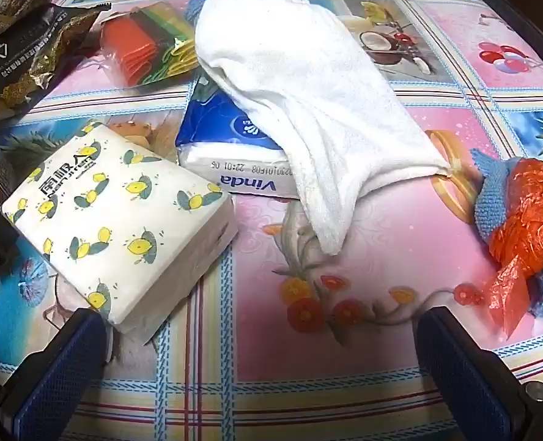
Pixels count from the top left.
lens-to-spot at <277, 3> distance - 13.5cm.
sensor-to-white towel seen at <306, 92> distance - 13.1cm.
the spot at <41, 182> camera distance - 11.9cm.
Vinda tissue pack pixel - <221, 153>
